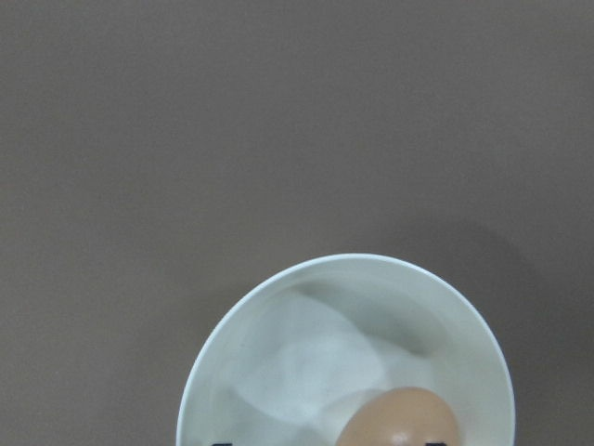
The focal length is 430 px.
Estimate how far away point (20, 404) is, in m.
0.172
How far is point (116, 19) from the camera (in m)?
0.185
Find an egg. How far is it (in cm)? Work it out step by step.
Pixel: (398, 420)
Edge pixels: (353, 416), (455, 416)
Size in pixels = 455 − 353 = 102 px
Actual size ≈ 4.0 cm
Distance = focal length × actual size ÷ size in pixels = 430 × 4.0 ÷ 102 = 16.9 cm
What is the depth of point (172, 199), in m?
0.185
